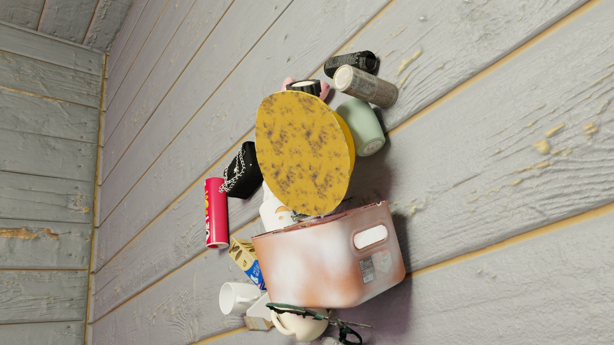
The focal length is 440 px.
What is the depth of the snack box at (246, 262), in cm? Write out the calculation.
Opposite edges: (229, 247), (265, 289)
True size across the line of sight ≈ 14.9 cm
Apparent size = √((265 − 229)² + (289 − 247)²) = 55 px
Depth = focal length × true size ÷ apparent size = 440 × 14.9 ÷ 55 = 119.2 cm
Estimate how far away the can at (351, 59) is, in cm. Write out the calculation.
Opposite edges: (323, 66), (379, 62)
True size across the line of sight ≈ 12.5 cm
Apparent size = √((379 − 323)² + (66 − 62)²) = 56 px
Depth = focal length × true size ÷ apparent size = 440 × 12.5 ÷ 56 = 98.2 cm
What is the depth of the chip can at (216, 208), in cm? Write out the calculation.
Opposite edges: (215, 177), (217, 249)
True size across the line of sight ≈ 22.8 cm
Apparent size = √((217 − 215)² + (249 − 177)²) = 72 px
Depth = focal length × true size ÷ apparent size = 440 × 22.8 ÷ 72 = 139.3 cm
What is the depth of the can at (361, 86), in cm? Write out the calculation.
Opposite edges: (334, 74), (397, 99)
True size across the line of sight ≈ 13.5 cm
Apparent size = √((397 − 334)² + (99 − 74)²) = 68 px
Depth = focal length × true size ÷ apparent size = 440 × 13.5 ÷ 68 = 87.4 cm
